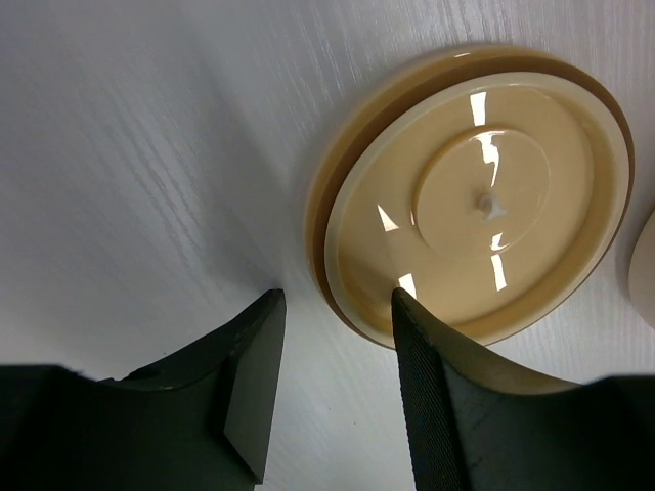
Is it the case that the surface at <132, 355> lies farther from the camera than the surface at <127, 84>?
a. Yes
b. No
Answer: a. Yes
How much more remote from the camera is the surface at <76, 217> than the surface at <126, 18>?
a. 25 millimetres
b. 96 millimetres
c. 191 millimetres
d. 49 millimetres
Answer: a. 25 millimetres
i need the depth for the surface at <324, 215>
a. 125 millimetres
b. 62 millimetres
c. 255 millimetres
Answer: a. 125 millimetres
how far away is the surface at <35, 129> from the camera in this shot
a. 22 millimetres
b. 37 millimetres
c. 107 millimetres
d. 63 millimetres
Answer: c. 107 millimetres
